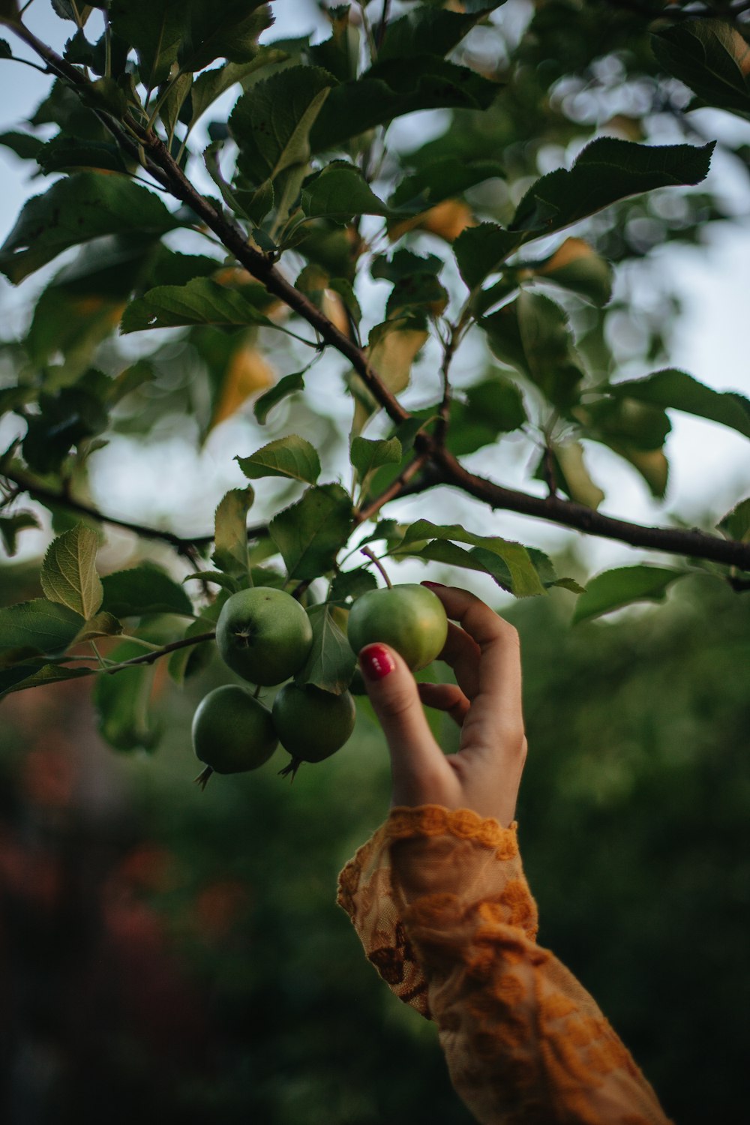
Depth to the cluster of green apples, please. (in inches)
=> around 18.9 inches
please estimate depth for pixel (6, 660)
(in inches)
=> around 19.3 inches
Depth estimate for the small green apple at (232, 731), please. (in inches)
=> around 19.8 inches
Work out how far the lace cuff is from the camera's viewpoint. (in inches)
=> around 18.5 inches
What's the as-the-crow-flies distance from the cluster of green apples at (280, 657) to the small green apple at (232, 731) in inches?
=> around 2.2 inches
how far apart pixel (6, 660) and the green apple at (400, 622)
(in inches)
=> around 7.9 inches
